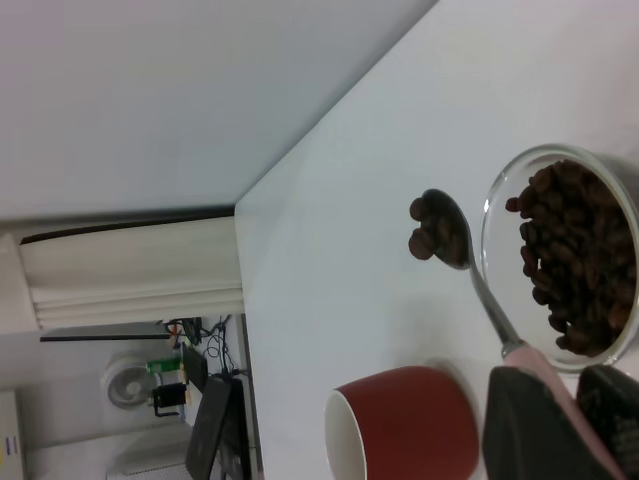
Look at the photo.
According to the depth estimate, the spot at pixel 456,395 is 0.424 meters from the camera.
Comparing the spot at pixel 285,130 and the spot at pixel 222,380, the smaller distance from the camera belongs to the spot at pixel 285,130.
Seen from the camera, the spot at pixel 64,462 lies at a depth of 2.652 meters.
